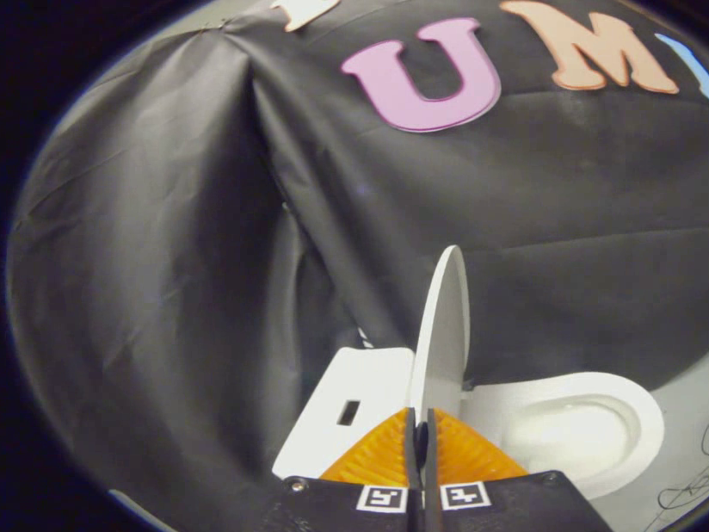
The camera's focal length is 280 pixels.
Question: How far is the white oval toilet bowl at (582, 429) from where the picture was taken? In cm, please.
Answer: 27.4 centimetres or so.

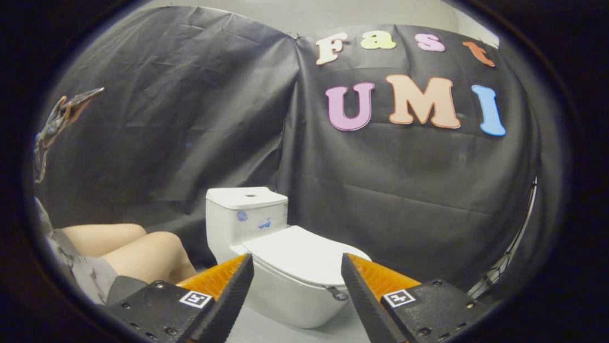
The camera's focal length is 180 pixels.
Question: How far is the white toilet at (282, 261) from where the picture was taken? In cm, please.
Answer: 48.3 centimetres or so.

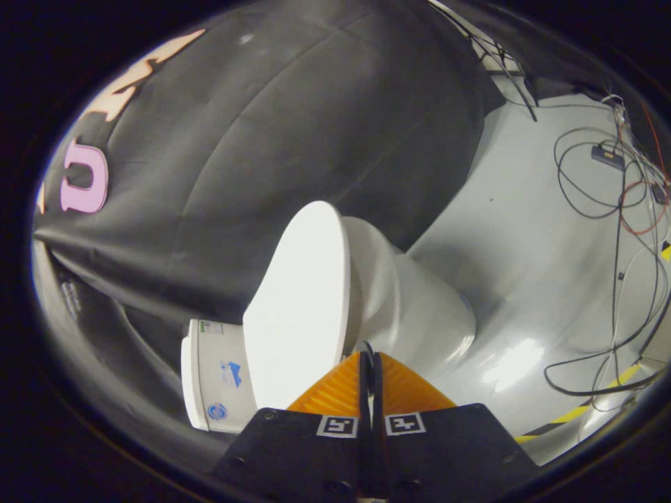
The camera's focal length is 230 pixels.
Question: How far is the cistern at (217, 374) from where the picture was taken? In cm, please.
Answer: 35.8 centimetres or so.

